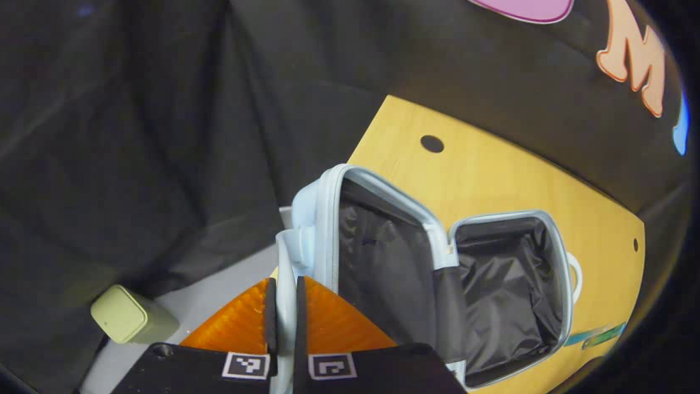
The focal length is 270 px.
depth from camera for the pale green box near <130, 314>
20.5 inches
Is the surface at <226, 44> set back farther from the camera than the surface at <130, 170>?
yes
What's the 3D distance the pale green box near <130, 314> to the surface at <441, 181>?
35.7 inches
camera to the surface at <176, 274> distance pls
29.5 inches
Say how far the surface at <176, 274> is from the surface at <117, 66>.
30.4 inches
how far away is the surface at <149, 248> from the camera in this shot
21.8 inches
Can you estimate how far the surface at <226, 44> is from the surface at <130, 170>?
15.5 inches
